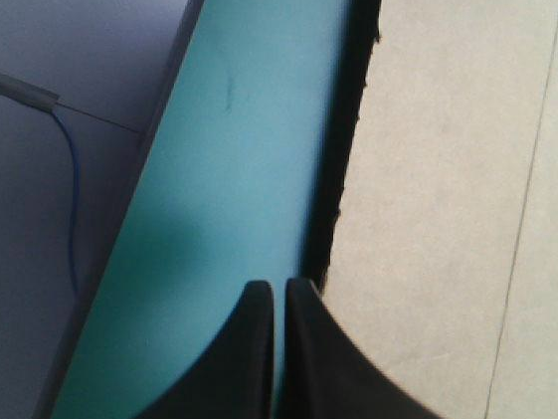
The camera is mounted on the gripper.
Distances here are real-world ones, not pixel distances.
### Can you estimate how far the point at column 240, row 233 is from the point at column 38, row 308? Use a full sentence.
A straight line from the point at column 38, row 308 to the point at column 240, row 233 would be 7 centimeters long.

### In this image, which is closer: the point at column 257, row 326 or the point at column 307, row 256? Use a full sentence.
Between the point at column 257, row 326 and the point at column 307, row 256, the one more in the foreground is the point at column 257, row 326.

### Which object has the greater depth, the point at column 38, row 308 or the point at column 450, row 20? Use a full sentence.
For the point at column 38, row 308 versus the point at column 450, row 20, the deeper object is the point at column 450, row 20.

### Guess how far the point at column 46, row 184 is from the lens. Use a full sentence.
The point at column 46, row 184 sits 16 centimeters from the camera.

